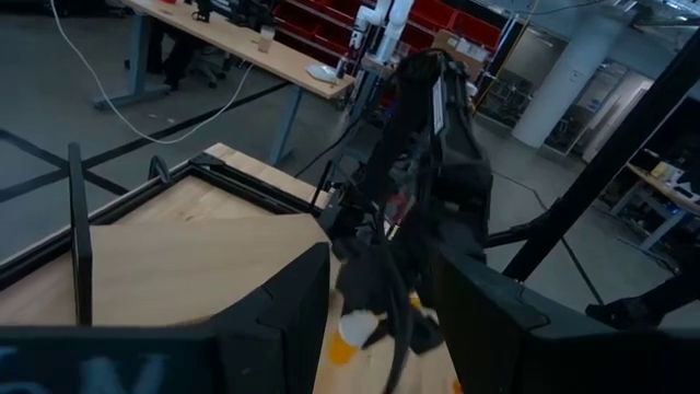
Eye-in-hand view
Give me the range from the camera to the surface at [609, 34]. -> 4.56 m
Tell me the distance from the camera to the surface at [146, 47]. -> 2.53 m
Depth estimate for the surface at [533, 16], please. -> 4.61 m
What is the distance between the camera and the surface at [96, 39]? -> 3.26 m
